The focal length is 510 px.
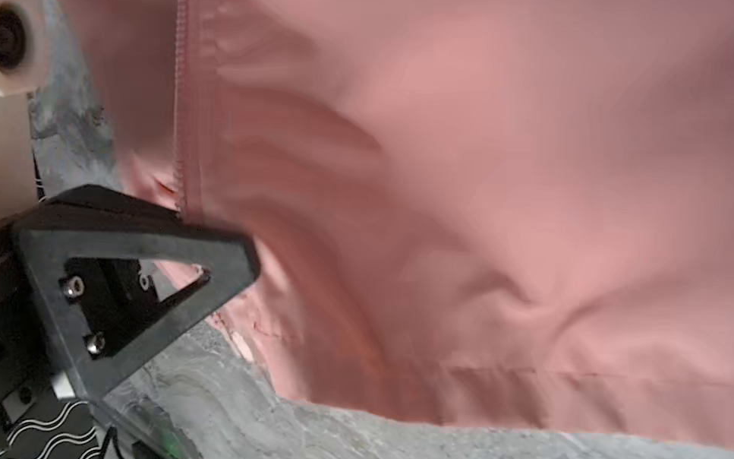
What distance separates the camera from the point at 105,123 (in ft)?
1.366

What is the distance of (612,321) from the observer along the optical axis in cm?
16.5

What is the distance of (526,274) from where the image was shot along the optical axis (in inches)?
6.88

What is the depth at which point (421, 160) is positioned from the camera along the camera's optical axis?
179mm

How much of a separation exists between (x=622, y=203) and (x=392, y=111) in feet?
0.226

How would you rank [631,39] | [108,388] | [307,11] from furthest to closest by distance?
[307,11]
[108,388]
[631,39]

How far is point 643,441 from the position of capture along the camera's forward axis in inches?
7.19

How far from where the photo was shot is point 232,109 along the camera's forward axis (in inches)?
7.54

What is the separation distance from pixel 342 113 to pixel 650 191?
9.2 centimetres

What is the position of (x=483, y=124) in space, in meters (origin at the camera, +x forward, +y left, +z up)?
(0.161, -0.031, 0.028)

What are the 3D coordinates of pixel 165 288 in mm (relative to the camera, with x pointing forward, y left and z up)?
(182, 77, -21)

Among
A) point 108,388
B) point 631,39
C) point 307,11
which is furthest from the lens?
point 307,11

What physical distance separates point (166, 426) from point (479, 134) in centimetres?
45.6

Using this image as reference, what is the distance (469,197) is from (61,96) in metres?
0.471

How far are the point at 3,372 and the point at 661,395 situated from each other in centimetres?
20.0

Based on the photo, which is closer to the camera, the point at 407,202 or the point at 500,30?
the point at 500,30

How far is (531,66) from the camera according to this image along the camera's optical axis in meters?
0.150

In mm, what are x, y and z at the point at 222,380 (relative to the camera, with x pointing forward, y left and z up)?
(375, 113, -109)

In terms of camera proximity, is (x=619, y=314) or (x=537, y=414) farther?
(x=537, y=414)

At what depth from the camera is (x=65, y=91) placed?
46.6 centimetres

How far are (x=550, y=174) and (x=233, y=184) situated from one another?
9.8 cm

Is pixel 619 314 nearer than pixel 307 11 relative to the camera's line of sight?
Yes

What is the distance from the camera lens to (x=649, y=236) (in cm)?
14.9
